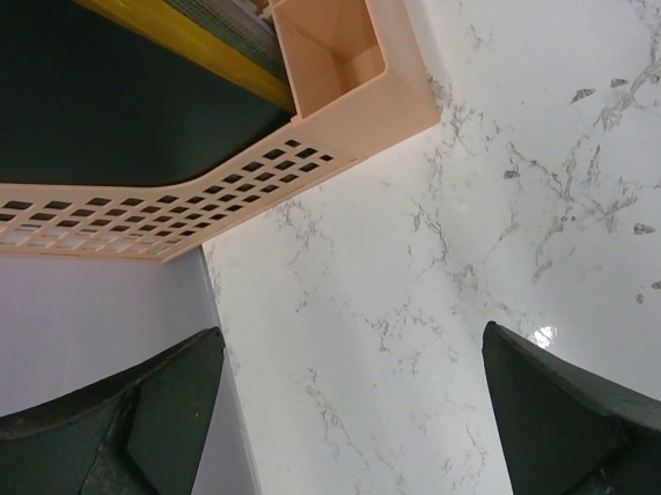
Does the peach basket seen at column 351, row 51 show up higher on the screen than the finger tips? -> yes
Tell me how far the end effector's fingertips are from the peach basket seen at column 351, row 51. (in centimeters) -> 28.2 centimeters
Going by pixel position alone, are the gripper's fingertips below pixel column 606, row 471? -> no
